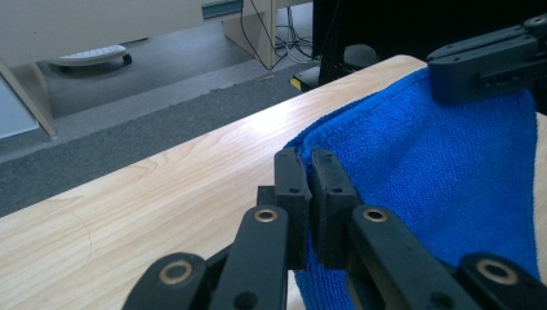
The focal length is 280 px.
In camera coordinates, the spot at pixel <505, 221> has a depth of 15.9 centimeters.
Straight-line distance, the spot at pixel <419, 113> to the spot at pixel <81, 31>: 132.7 centimeters.
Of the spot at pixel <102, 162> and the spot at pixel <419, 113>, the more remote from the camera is the spot at pixel <102, 162>.
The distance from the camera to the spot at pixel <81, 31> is 107.6 centimeters.
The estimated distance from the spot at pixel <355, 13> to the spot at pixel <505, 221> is 145.7 centimeters.
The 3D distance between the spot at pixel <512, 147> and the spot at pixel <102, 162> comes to 125.0 centimeters.
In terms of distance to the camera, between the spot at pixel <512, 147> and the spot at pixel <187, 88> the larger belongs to the spot at pixel <187, 88>.
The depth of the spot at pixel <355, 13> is 138.4 centimeters.
